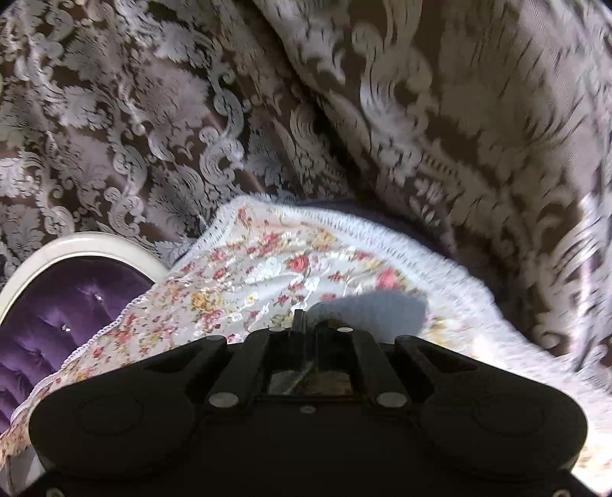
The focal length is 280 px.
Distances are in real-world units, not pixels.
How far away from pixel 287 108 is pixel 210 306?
254 mm

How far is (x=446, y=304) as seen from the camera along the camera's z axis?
0.593ft

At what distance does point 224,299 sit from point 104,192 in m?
0.307

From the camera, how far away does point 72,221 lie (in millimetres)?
382

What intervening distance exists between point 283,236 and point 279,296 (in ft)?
0.340

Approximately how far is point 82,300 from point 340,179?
46.9 centimetres

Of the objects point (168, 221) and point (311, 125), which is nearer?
point (311, 125)

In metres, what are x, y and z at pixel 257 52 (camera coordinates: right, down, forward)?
(-0.063, -0.244, 0.284)

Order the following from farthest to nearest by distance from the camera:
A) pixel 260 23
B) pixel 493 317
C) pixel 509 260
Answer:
pixel 260 23 > pixel 509 260 > pixel 493 317

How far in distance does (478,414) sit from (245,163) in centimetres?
45.2

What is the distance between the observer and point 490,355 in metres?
0.143

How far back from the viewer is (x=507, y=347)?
0.149 metres

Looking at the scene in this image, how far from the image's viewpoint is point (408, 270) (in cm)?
21.4

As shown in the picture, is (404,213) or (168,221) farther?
(168,221)

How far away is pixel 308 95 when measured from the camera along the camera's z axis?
32.0 centimetres

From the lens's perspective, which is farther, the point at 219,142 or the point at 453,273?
the point at 219,142

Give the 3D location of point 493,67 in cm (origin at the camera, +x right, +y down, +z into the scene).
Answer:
(10.2, -10.2, 10.8)

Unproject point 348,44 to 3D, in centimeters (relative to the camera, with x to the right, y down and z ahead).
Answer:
(3.1, -16.5, 18.2)

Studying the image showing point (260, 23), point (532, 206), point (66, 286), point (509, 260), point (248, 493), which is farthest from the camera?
point (66, 286)

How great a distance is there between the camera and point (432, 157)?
0.696 feet

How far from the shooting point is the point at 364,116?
8.64 inches

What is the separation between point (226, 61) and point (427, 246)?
0.403 m

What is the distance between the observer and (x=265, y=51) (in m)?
0.281
